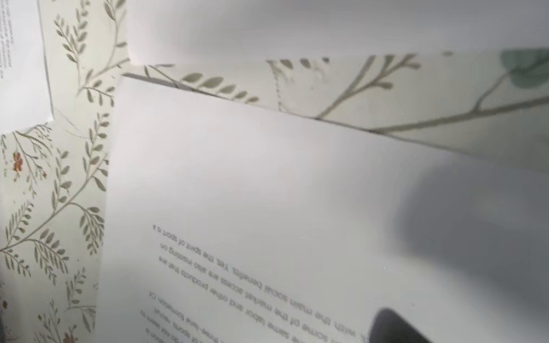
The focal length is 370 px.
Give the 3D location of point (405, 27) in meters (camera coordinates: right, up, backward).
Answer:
(0.037, 0.041, -0.116)

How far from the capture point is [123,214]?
0.180 m

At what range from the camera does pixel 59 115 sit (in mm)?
192

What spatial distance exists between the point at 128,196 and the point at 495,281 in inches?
5.63

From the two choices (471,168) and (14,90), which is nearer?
(471,168)

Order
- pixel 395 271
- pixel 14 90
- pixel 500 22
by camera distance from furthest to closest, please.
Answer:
1. pixel 14 90
2. pixel 395 271
3. pixel 500 22

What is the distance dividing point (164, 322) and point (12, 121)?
160 millimetres

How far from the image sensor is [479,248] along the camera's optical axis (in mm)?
120

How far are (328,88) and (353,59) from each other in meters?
0.011

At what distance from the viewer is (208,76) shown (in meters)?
0.147

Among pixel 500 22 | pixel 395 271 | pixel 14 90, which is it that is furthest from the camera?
pixel 14 90

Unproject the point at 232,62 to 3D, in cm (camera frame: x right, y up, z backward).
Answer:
(-1.7, 4.0, -14.1)

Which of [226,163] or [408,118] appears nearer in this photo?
[408,118]

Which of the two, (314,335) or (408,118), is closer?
(408,118)

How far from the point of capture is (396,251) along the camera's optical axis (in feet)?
0.425

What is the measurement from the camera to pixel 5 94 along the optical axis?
21.4cm

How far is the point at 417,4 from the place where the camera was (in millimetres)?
114

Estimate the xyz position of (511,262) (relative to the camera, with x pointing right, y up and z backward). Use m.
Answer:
(0.060, -0.021, -0.118)

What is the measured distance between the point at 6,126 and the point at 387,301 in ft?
0.794

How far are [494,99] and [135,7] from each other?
0.457 feet

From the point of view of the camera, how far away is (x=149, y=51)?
0.157 meters

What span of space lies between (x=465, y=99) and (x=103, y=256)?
17.5 cm

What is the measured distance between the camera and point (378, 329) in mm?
109
